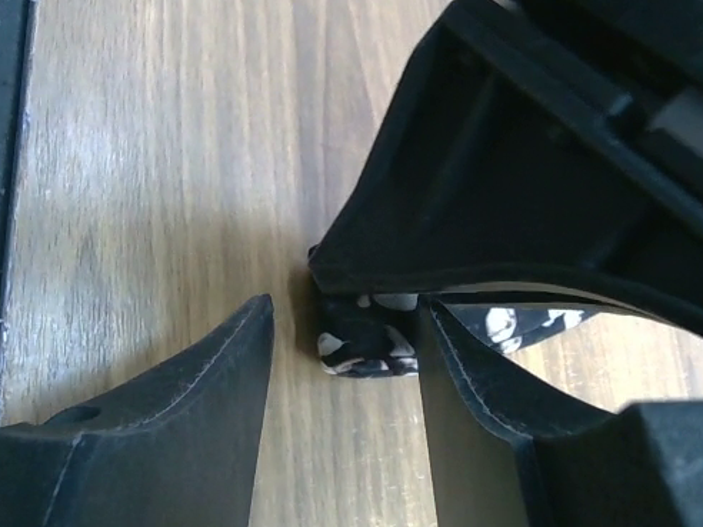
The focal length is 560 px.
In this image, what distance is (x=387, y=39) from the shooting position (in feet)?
0.78

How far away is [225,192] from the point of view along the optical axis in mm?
171

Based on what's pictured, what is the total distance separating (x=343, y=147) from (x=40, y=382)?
12.4cm

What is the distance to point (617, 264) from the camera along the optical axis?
0.09 m

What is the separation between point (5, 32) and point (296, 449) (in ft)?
0.45

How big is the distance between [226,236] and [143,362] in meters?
0.04

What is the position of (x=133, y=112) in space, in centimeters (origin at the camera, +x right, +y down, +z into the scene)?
(-6.2, -4.3, 15.7)

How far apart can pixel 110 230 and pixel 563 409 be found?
119mm

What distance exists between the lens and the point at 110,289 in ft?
0.47

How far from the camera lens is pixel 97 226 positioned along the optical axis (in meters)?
0.14

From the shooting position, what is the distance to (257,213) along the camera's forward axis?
0.580ft

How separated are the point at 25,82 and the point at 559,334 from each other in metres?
0.24

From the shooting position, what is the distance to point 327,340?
0.16 metres

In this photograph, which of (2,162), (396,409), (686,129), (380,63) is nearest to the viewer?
(686,129)

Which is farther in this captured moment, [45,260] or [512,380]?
[45,260]

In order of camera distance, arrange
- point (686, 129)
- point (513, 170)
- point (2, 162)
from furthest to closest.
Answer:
point (2, 162) > point (513, 170) > point (686, 129)

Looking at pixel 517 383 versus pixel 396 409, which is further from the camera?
pixel 396 409

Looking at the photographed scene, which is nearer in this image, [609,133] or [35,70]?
[609,133]

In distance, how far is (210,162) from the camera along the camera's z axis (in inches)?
6.69

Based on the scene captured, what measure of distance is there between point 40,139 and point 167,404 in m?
0.09

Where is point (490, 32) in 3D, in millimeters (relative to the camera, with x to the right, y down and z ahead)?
(28, -46, 109)

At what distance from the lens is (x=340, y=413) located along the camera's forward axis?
7.16 inches

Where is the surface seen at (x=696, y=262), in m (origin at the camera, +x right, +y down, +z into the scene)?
(0.053, 0.000, 0.084)
